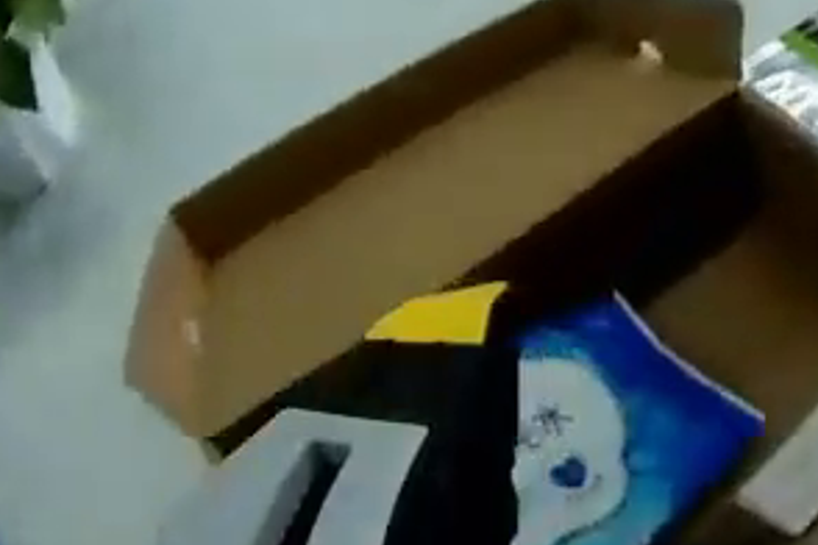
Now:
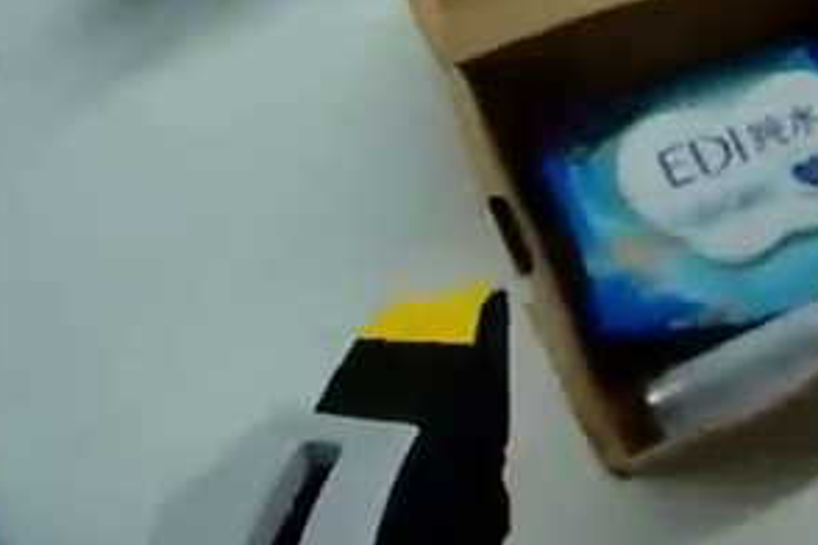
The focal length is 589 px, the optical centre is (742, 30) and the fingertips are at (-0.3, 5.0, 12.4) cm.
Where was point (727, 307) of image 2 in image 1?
out of view
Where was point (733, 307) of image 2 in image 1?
out of view
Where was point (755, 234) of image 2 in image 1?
[531, 539]
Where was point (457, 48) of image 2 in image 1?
[208, 411]
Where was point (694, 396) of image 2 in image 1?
out of view
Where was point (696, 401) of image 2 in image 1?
out of view
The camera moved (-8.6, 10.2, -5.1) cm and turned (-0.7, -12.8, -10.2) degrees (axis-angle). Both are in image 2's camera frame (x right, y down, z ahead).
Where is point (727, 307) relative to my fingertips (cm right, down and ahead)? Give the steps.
Match in image 1: out of view, so can't triangulate
Depth by eye: about 20.5 cm
Right of the camera: about -0.5 cm
Down from the camera: about 10.5 cm
Offset = (right, down, depth) - fingertips = (-0.5, 10.5, 20.5) - (-0.3, 5.0, 12.4) = (-0.2, 5.5, 8.1) cm
Would closing now pinch that exact spot? no
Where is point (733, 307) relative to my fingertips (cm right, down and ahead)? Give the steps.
Match in image 1: out of view, so can't triangulate
Depth by eye: about 20.6 cm
Right of the camera: about -0.3 cm
Down from the camera: about 10.5 cm
Offset = (right, down, depth) - fingertips = (-0.3, 10.5, 20.6) - (-0.3, 5.0, 12.4) = (0.0, 5.5, 8.2) cm
Would closing now pinch that exact spot? no
